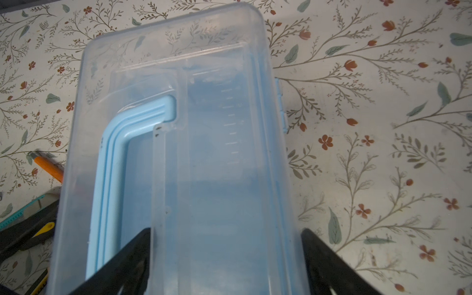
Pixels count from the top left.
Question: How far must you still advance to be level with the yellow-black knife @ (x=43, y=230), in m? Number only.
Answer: 0.088

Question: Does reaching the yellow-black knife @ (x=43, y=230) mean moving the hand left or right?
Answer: left

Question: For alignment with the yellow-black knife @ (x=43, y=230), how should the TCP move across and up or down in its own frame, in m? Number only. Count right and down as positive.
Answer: -0.243, 0.107

